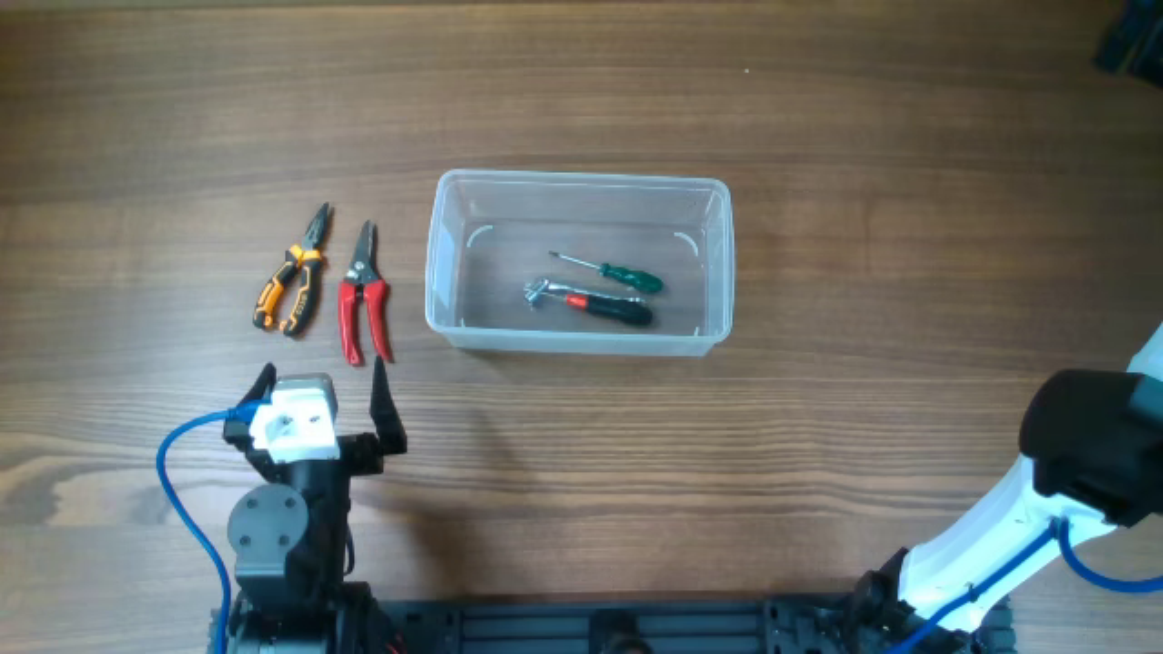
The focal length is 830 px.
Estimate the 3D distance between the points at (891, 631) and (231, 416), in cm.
58.3
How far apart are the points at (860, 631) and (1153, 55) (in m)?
0.520
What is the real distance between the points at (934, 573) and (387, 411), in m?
0.459
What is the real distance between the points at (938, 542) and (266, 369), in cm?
59.1
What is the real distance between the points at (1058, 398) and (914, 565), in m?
0.217
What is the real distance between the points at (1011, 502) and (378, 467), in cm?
49.7
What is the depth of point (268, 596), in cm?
59.7
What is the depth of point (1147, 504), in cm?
50.7
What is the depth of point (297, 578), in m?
0.587
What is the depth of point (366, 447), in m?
0.688
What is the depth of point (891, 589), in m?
0.700
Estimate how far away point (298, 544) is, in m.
0.578
